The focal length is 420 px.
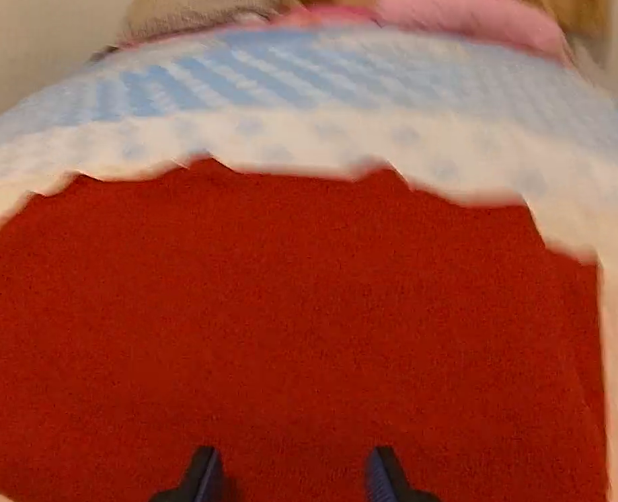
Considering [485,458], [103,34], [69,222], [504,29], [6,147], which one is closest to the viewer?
[485,458]

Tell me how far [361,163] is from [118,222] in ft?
0.628

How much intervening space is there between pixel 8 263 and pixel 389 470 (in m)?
0.291

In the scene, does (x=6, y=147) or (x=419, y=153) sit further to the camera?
(x=6, y=147)

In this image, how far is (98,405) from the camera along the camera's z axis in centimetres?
15.2

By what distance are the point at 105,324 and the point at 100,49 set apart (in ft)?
6.923

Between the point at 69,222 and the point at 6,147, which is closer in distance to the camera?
the point at 69,222

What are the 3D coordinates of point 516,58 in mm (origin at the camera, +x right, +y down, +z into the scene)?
(485, -492, 822)

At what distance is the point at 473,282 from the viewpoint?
0.206m

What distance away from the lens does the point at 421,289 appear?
20.2cm

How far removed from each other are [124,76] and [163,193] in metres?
0.685

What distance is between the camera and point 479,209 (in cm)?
26.0

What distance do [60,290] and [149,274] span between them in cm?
6.1

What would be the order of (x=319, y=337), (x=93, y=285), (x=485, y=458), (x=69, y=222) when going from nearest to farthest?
1. (x=485, y=458)
2. (x=319, y=337)
3. (x=93, y=285)
4. (x=69, y=222)

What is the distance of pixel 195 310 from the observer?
196 mm

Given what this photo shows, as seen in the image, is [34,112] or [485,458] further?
[34,112]

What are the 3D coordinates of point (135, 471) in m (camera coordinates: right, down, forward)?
(-0.066, 0.080, 0.128)

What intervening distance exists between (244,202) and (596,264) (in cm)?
22.9

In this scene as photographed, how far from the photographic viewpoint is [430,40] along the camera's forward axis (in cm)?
89.0

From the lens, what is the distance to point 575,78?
0.762 m

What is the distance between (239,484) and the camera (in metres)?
0.126

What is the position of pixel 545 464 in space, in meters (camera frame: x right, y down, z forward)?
(0.089, 0.072, 0.118)

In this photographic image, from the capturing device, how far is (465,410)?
0.144m
